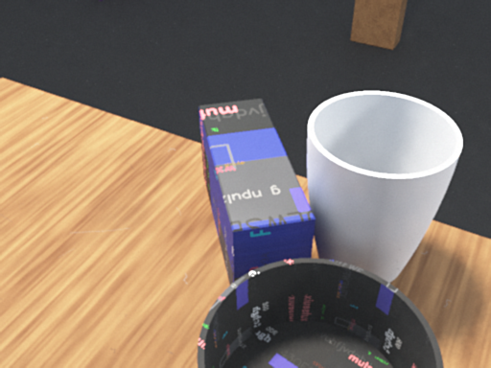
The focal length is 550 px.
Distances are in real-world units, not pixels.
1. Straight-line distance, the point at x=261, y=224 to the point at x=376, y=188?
5.7 cm
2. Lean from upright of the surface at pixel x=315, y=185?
5°
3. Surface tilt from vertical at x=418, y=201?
4°
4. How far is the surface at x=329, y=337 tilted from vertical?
90°
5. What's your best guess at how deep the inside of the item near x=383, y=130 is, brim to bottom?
8.3 cm
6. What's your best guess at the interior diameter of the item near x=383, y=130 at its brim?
6.9 cm
